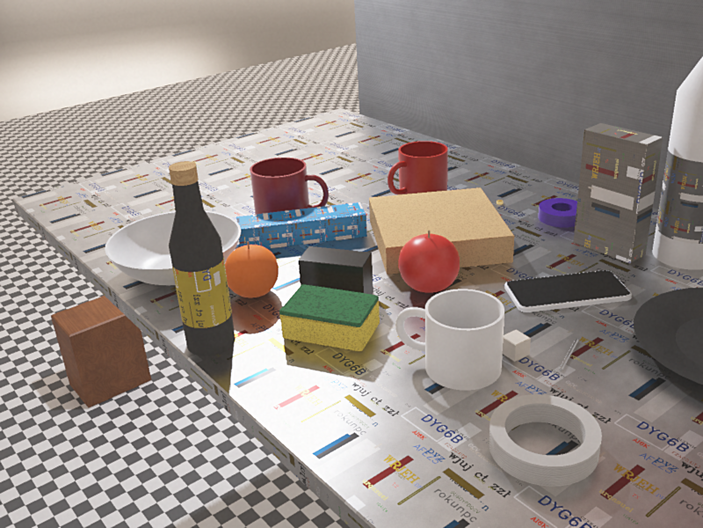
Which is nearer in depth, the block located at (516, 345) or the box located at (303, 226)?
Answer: The block
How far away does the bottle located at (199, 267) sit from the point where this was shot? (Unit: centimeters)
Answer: 85.5 cm
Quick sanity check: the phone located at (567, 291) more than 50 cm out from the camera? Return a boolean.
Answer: True
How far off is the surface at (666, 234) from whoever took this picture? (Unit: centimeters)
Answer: 103.8 cm
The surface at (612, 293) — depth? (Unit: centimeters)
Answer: 97.5 cm
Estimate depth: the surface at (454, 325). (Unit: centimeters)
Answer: 88.5 cm
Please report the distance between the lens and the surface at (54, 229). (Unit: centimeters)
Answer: 126.2 cm
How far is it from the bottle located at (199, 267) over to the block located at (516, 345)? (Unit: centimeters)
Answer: 37.0 cm
